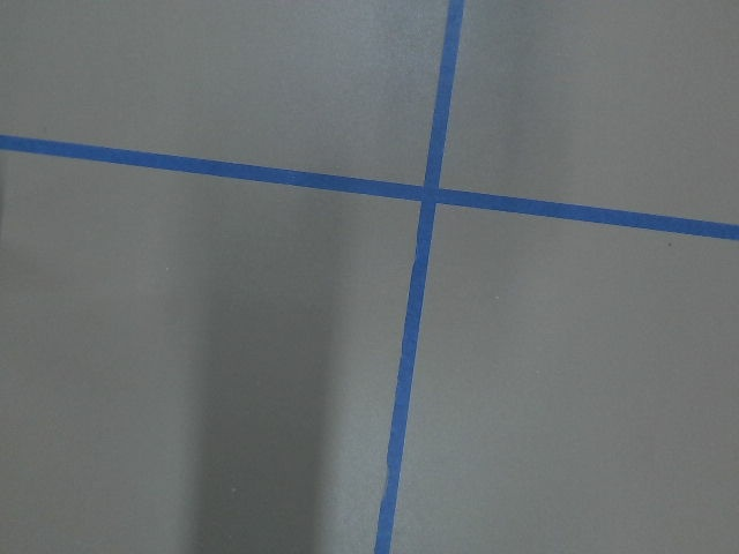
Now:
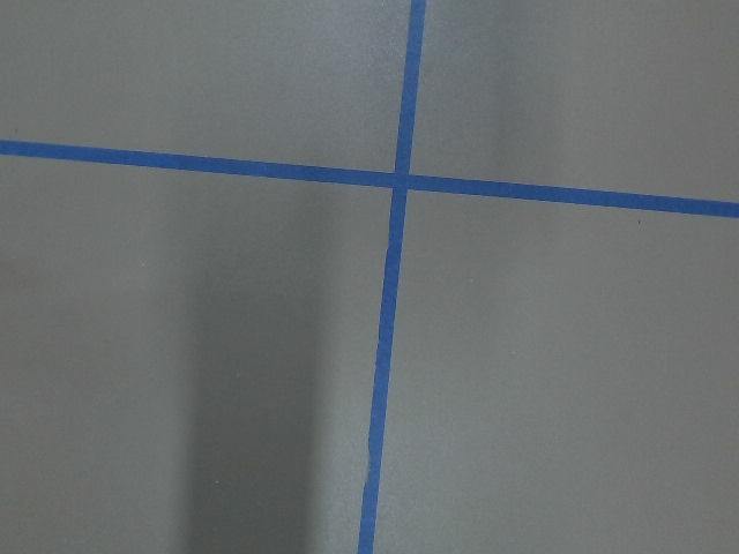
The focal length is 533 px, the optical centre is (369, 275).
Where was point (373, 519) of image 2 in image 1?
[389, 534]
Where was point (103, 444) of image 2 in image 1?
[120, 448]
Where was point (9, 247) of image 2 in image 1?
[34, 246]
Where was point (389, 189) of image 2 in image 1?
[418, 202]
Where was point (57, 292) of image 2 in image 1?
[79, 293]
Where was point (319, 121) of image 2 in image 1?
[349, 131]
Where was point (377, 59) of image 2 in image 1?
[410, 71]
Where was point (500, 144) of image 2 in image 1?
[532, 161]
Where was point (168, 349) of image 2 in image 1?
[189, 354]
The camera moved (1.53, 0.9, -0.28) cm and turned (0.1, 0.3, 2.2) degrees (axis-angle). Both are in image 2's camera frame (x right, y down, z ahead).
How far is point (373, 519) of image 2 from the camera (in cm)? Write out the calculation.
Same point in image 1: (389, 534)
Lens distortion: small
Without the rotation = (389, 534) rotated by (-0.1, -0.3, -2.2) degrees = (396, 534)
Parallax in x = 396 - 373 = 23 px
Pixels from centre = 396 - 369 = 27 px
Depth = (focal length * move right - pixels from centre * move ahead) / parallax = (533 * 1.53 - 27 * (-0.28)) / 23 = (815.49 - (-7.56)) / 23 = 823.05 / 23 = 35.8 cm
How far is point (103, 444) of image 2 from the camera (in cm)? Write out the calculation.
Same point in image 1: (120, 448)
Lens distortion: small
Without the rotation = (120, 448) rotated by (-0.1, -0.3, -2.2) degrees = (123, 459)
Parallax in x = 123 - 103 = 20 px
Pixels from centre = 123 - 369 = -246 px
Depth = (focal length * move right - pixels from centre * move ahead) / parallax = (533 * 1.53 - (-246) * (-0.28)) / 20 = (815.49 - 68.88) / 20 = 746.61 / 20 = 37.3 cm
